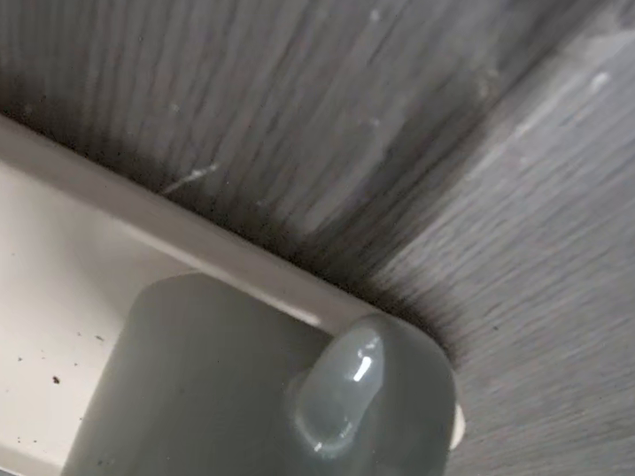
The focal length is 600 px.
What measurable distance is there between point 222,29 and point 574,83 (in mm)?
51

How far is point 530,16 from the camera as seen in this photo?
0.081m

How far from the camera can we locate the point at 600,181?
98mm

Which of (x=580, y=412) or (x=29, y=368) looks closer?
(x=580, y=412)

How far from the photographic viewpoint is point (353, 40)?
3.52 inches

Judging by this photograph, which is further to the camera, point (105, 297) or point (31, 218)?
point (105, 297)

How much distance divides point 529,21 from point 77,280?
0.409 feet

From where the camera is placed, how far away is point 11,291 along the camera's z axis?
0.561 feet

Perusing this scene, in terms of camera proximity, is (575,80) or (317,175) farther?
(317,175)

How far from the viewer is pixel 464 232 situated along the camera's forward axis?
11.3 centimetres

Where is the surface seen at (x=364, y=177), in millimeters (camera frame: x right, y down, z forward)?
(8, -10, 109)

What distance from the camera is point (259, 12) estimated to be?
9.0 centimetres

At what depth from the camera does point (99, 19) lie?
96 mm

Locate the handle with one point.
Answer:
(339,402)

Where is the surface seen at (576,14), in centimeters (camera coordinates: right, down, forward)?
(3.2, -2.6, 8.0)

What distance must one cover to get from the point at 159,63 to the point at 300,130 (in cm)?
2.5

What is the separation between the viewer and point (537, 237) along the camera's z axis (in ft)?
0.361

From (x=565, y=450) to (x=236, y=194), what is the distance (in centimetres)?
12.1
